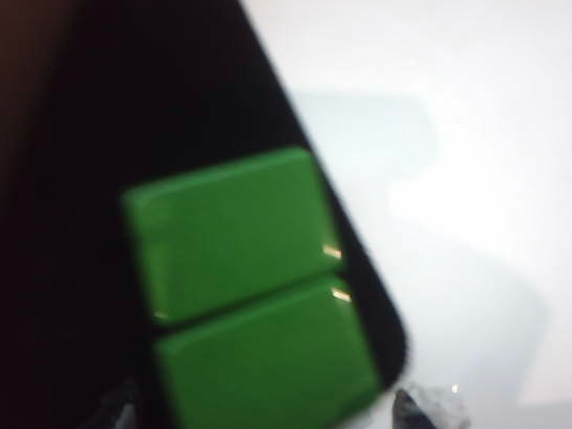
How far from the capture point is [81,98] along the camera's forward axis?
0.434 ft

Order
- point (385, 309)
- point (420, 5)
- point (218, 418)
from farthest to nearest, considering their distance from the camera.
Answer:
point (420, 5) → point (385, 309) → point (218, 418)

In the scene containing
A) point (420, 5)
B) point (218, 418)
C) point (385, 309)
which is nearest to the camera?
point (218, 418)

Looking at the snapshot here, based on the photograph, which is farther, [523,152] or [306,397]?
[523,152]

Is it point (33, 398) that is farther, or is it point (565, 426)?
point (565, 426)

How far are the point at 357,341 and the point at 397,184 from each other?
0.057 metres

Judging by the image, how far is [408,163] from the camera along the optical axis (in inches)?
5.78

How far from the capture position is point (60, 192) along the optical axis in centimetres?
12.7

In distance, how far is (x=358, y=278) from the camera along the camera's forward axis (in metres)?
0.136

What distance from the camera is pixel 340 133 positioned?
14.5 centimetres

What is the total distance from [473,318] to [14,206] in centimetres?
13.2

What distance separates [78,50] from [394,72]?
9.3cm

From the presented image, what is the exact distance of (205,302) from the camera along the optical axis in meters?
0.103

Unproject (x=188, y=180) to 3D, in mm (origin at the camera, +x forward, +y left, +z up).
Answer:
(109, 22, 8)

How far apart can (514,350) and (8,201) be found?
148 mm

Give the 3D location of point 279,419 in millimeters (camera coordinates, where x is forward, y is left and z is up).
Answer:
(102, 1, -44)

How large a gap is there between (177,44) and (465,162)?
95 mm

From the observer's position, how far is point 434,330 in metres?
0.139

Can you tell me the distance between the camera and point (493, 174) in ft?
0.496

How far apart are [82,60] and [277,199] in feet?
0.230

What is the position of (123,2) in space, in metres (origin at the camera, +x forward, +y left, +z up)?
(0.139, 0.046, 0.060)

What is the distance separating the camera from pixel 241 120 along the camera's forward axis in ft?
0.456

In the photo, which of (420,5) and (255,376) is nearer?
(255,376)
